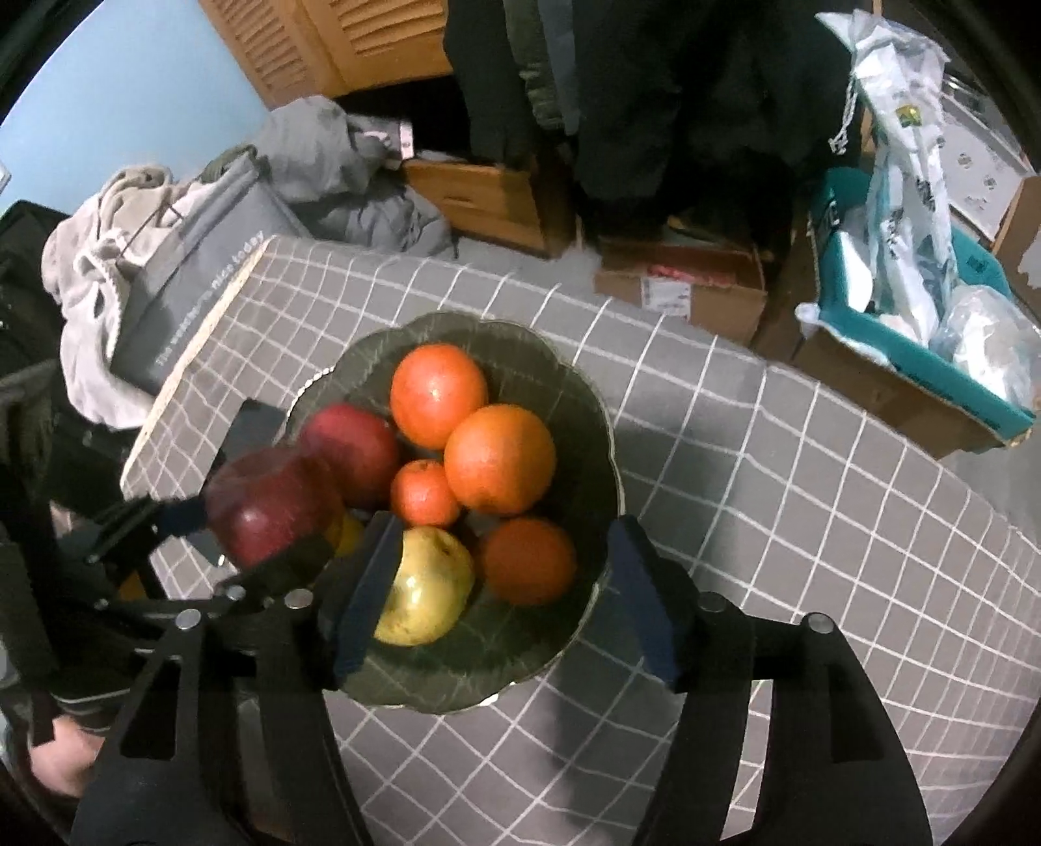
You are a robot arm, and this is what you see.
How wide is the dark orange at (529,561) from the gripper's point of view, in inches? 2.0
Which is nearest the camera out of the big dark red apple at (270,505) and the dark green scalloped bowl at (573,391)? big dark red apple
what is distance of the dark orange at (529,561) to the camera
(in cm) 19.3
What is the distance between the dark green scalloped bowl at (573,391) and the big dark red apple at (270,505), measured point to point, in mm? 160
